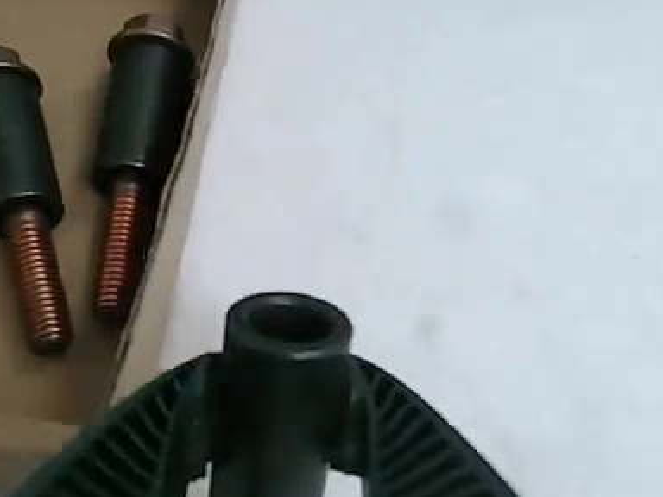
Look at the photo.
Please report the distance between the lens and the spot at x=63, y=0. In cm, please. 24
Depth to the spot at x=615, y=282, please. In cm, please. 19
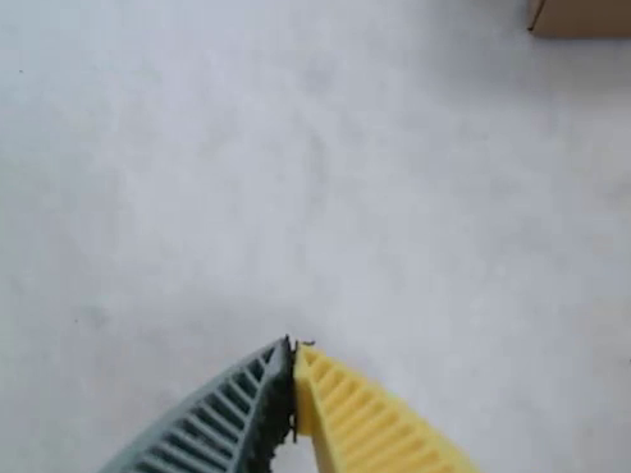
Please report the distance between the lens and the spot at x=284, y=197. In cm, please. 17
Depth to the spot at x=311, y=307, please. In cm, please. 16
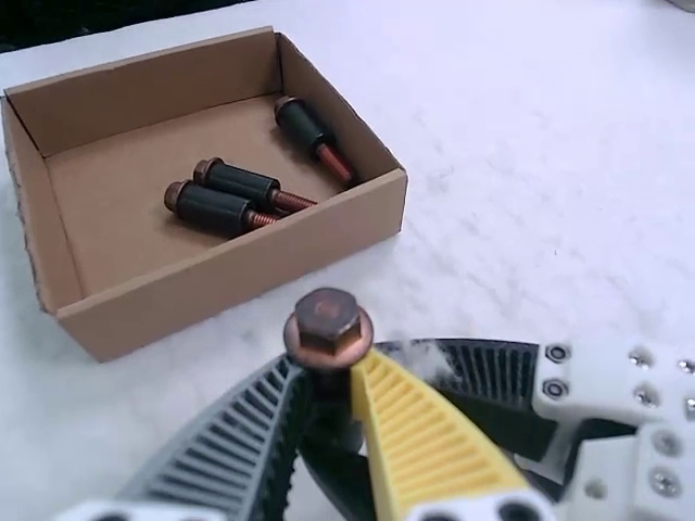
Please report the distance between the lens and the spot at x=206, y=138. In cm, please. 27
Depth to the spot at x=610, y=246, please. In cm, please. 23
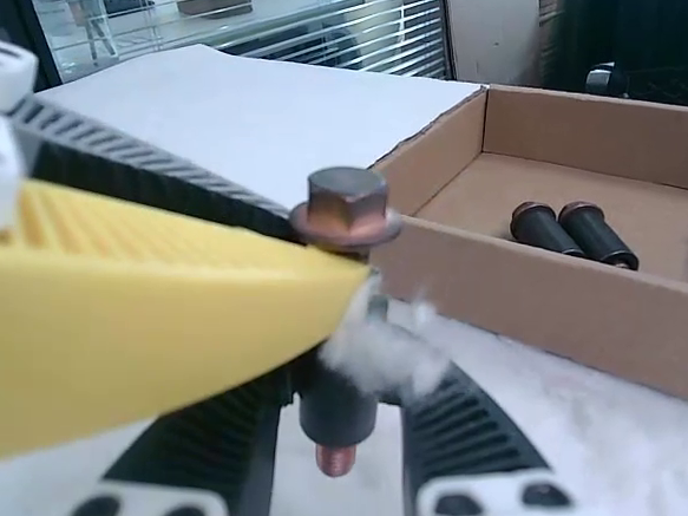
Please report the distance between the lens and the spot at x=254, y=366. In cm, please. 8
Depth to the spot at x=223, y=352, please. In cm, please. 8
